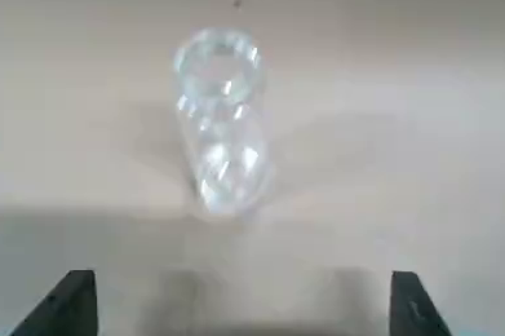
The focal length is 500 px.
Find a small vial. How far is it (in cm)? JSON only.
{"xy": [218, 70], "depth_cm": 19.3}
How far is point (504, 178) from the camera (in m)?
0.19
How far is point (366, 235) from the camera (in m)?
0.18
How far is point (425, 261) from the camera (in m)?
0.18
